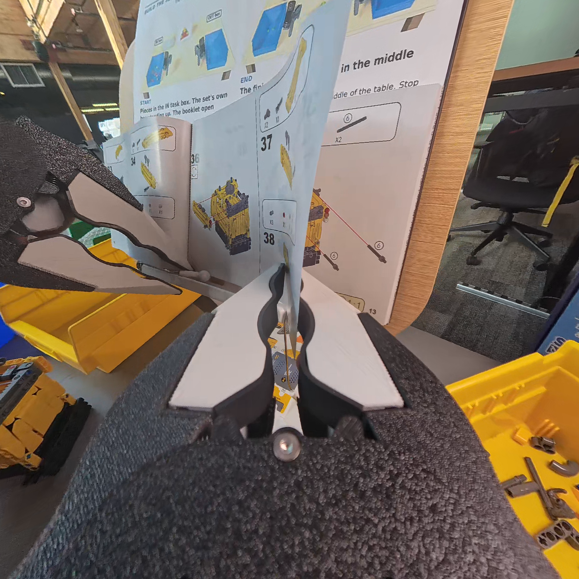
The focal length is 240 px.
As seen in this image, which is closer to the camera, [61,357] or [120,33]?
[61,357]

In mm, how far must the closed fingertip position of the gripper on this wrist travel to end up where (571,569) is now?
278

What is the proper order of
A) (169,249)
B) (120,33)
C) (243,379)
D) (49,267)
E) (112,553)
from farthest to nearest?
(120,33) → (169,249) → (49,267) → (243,379) → (112,553)

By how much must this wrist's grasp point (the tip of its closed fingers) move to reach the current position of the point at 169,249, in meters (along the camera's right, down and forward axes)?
(-0.102, -0.019, 0.054)

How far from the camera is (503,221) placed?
63.74 inches

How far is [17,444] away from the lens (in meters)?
0.23

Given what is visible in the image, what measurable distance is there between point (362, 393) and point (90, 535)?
6.0 centimetres

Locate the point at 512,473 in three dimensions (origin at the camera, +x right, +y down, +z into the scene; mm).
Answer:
(194, 160, 211)

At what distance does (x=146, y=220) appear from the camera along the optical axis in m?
0.19

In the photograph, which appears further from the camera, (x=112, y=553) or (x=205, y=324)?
(x=205, y=324)

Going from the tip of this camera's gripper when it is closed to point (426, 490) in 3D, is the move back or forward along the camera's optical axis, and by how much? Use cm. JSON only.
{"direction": "back", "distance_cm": 10.7}

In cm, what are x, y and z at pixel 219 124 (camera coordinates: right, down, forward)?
(-5.3, -12.5, 18.4)

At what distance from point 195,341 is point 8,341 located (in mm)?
596

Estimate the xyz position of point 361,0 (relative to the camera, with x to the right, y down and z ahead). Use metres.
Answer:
(0.040, -0.159, 0.133)

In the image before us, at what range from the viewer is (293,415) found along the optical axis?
27.1 centimetres

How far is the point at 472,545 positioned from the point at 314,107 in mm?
118

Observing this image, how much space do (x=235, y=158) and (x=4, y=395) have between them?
11.81 inches

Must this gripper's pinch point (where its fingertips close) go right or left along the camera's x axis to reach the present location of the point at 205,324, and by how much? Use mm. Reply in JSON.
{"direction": "left", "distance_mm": 31}

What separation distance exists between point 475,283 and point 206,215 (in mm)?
1788

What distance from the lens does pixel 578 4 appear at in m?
1.92

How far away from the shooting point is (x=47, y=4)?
4.13m

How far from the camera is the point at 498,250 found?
1.79 metres

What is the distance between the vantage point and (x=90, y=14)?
4.33m

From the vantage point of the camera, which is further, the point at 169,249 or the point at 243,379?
the point at 169,249

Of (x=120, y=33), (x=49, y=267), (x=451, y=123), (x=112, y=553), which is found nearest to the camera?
(x=112, y=553)

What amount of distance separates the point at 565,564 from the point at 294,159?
313 millimetres

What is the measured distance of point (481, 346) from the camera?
1129 mm
